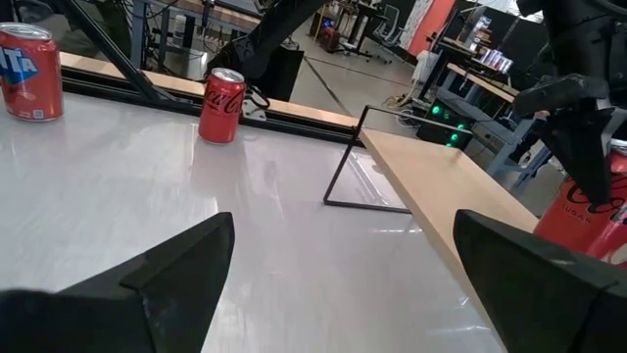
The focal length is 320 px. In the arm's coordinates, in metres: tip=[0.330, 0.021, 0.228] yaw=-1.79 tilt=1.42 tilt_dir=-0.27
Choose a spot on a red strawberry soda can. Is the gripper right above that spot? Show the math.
Red strawberry soda can: at (584, 226)
Where the gripper would land: below the image
Offset right in the image ≈ 0.258 m
Offset up in the image ≈ 0.137 m
Image right, in the arm's axes = (cos(yaw), sin(yaw)) = (cos(-1.79), sin(-1.79)) = (-0.217, -0.976)
Image up, in the arm's axes = (-sin(yaw), cos(yaw)) = (0.976, -0.217)
Move = offset right * image right + offset up * image up = 0.258 * (-0.217, -0.976) + 0.137 * (0.976, -0.217) = (0.078, -0.282) m
New position = tip + move = (0.330, 0.021) + (0.078, -0.282) = (0.408, -0.261) m
Distance to move = sqrt(0.078^2 + (-0.282)^2) = 0.293 m
Lined up (within 0.02 m)? 0.293 >= 0.02, so no
